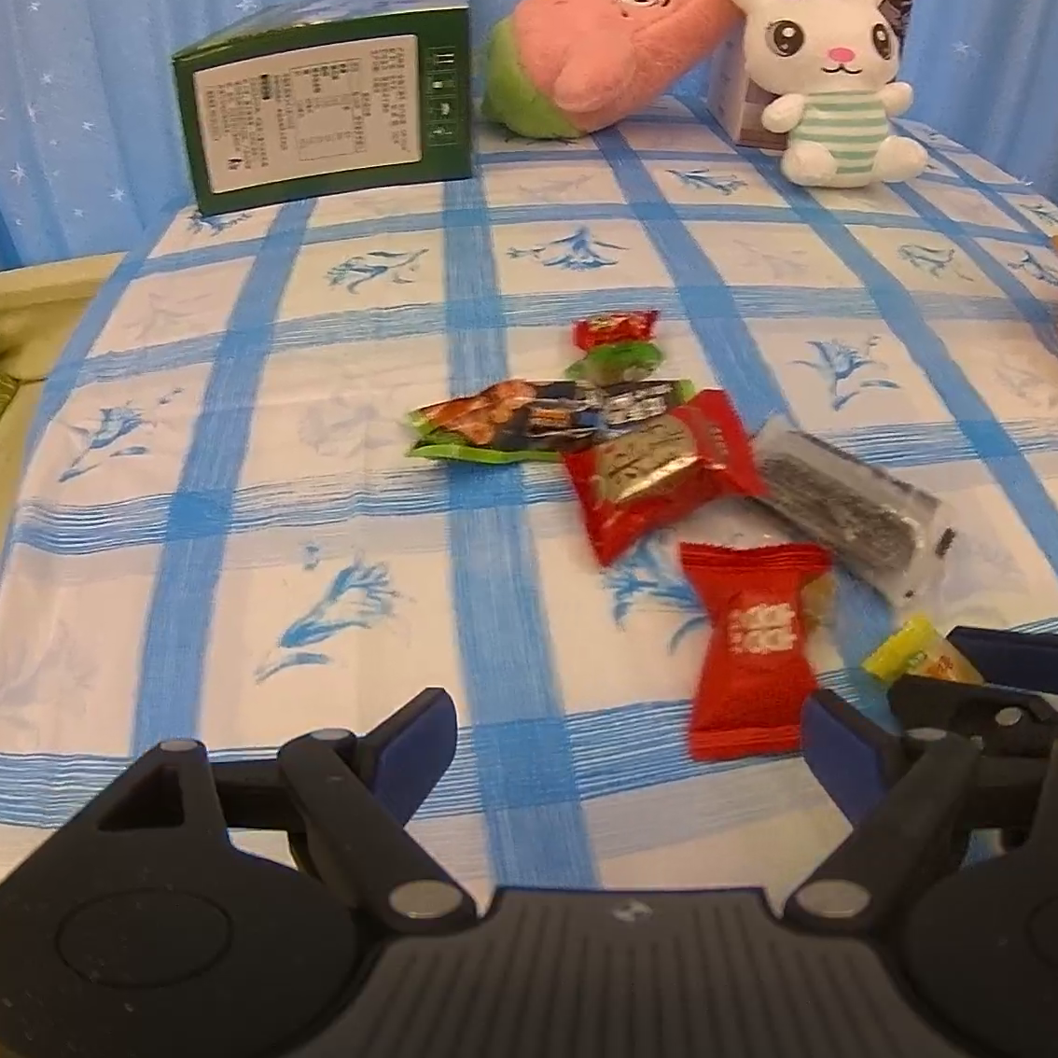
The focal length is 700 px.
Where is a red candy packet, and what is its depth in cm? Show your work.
Position in the image: (755, 684)
Edge pixels: (755, 549), (755, 754)
Apparent size = 754 - 549 = 205 px
Real size ≈ 6.2 cm
Depth = focal length · real size / apparent size = 700 · 6.2 / 205 = 21.2 cm
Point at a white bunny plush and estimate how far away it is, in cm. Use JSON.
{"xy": [828, 52], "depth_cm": 39.7}
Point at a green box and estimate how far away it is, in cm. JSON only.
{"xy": [330, 94], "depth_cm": 35.8}
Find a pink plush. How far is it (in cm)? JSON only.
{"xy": [600, 48], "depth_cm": 42.0}
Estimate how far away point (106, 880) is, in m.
0.051
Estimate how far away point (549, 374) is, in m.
0.302
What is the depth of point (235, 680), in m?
0.196
